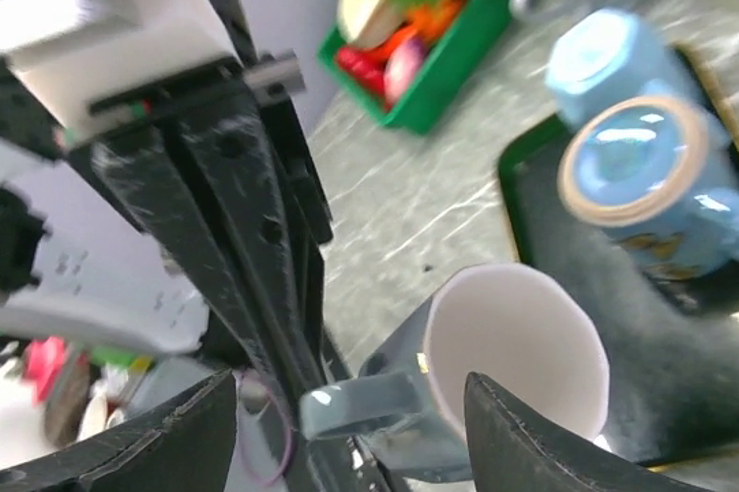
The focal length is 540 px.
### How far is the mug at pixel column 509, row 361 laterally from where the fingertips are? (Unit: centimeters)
right by 6.0 centimeters

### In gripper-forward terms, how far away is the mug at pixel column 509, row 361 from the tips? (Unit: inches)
1.6 inches

